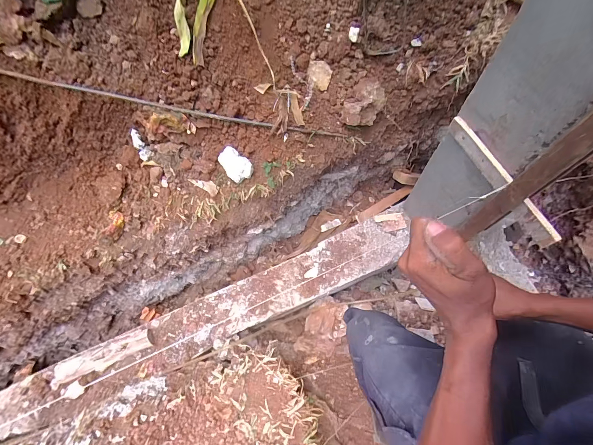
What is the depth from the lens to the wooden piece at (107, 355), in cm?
91.7
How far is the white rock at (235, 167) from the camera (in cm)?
86.2
